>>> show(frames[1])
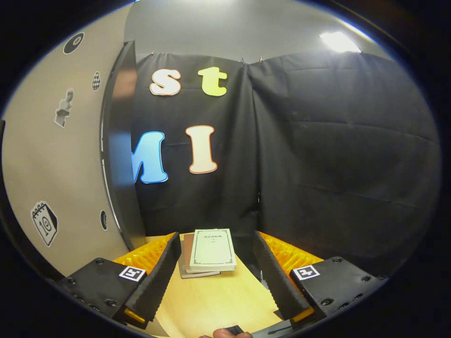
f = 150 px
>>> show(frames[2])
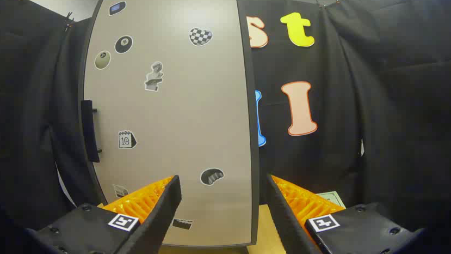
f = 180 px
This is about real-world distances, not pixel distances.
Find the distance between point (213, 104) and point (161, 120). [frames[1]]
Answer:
35.6 cm.
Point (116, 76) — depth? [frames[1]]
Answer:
21.6 cm.
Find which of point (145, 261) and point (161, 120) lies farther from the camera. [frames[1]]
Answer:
Point (161, 120).
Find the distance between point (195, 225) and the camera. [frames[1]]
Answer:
89.2 cm.
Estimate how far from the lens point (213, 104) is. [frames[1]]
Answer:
88.0 cm.
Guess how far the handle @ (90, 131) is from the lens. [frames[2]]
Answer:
26.7 cm.
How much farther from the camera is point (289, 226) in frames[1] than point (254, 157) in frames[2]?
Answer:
41.3 cm.
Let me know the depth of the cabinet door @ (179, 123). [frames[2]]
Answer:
31.4 cm.
